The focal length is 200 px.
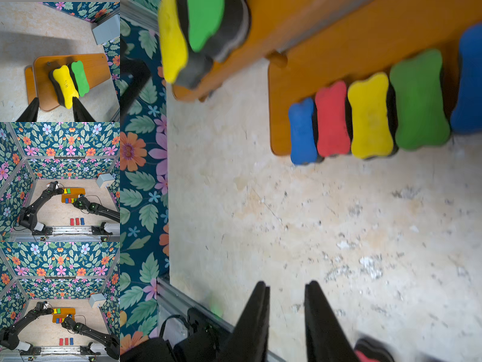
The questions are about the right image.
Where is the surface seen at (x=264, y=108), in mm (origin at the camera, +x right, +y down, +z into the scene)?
(-58, -107, 312)

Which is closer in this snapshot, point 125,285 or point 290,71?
point 290,71

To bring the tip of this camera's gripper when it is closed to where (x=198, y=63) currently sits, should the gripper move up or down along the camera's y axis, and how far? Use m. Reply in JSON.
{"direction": "up", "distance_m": 0.126}

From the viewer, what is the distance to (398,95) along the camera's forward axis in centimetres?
17.9

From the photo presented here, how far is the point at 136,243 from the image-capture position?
549 millimetres

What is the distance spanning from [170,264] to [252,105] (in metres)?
0.479

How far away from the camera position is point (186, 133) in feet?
1.526

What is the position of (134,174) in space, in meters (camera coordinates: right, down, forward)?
(-0.494, -0.019, 0.550)

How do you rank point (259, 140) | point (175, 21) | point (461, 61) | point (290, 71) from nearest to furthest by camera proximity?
point (175, 21) < point (461, 61) < point (290, 71) < point (259, 140)

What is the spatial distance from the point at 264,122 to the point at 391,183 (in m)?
0.198

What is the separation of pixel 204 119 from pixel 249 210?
0.744 feet

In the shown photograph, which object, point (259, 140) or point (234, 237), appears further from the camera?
point (234, 237)

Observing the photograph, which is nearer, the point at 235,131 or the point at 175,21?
the point at 175,21

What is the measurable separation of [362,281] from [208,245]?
0.319 metres

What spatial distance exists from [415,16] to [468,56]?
7.1 cm

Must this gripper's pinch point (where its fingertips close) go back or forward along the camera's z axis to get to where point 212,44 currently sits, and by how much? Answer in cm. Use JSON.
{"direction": "forward", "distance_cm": 2.1}

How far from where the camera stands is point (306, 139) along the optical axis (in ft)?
0.757

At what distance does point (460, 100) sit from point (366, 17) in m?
0.130

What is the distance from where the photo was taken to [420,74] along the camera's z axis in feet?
0.557

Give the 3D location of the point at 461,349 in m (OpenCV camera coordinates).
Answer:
(0.130, 0.130, 0.185)

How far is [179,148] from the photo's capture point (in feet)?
1.601

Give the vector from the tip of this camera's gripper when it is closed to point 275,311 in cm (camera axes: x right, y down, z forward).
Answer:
(-2.9, 13.2, 20.7)

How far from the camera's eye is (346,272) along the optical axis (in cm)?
24.0

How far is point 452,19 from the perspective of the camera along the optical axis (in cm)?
17.9

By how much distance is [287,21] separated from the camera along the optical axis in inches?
3.97

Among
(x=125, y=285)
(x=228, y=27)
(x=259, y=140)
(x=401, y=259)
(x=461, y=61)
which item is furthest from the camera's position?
(x=125, y=285)

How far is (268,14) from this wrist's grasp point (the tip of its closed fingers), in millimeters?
132
